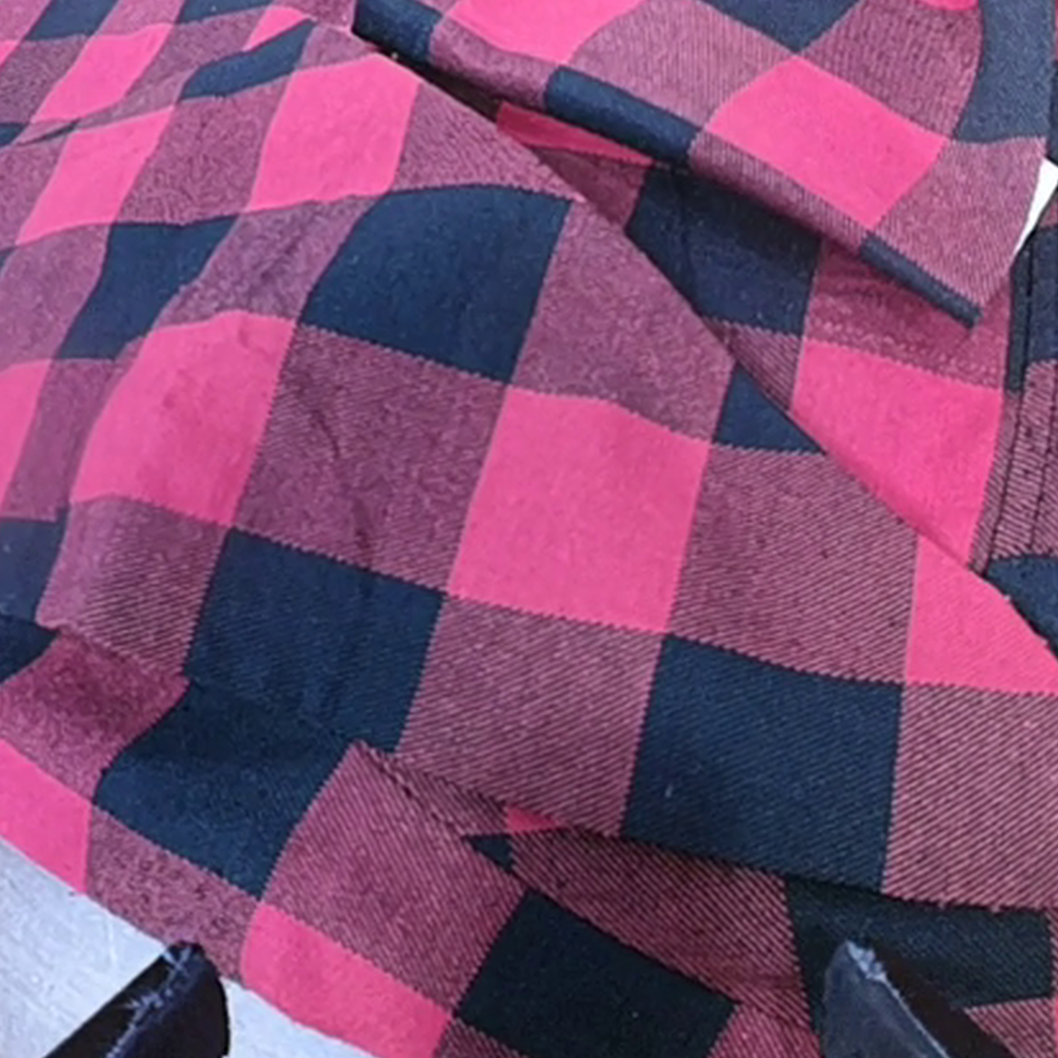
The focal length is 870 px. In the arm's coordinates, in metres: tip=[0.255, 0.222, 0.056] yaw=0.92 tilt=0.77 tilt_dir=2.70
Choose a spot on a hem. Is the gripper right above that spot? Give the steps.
Hem: pixel (523, 956)
Spot straight below the gripper: (564, 963)
Gap right in the image ≈ -0.006 m
Gap up in the image ≈ 0.002 m
Image right, in the arm's axes = (cos(yaw), sin(yaw)) = (cos(0.92), sin(0.92)) = (0.606, 0.796)
Image up, in the arm's axes = (-sin(yaw), cos(yaw)) = (-0.796, 0.606)
Move = gap right × image right + gap up × image up = -0.006 × (0.606, 0.796) + 0.002 × (-0.796, 0.606) = (-0.005, -0.004) m
New position = tip + move = (0.255, 0.222) + (-0.005, -0.004) = (0.250, 0.218) m
Length of the move = √((-0.005)² + (-0.004)²) = 0.006 m
Lined up (within 0.02 m)? 0.006 < 0.02, so yes
